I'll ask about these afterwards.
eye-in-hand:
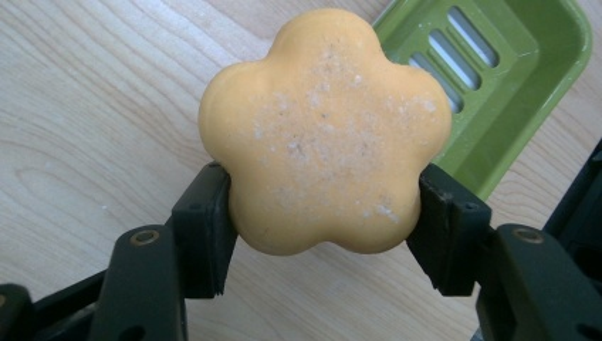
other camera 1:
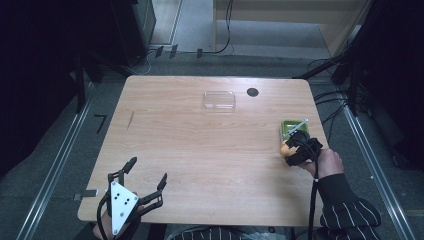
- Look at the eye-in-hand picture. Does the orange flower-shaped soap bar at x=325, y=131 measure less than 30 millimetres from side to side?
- no
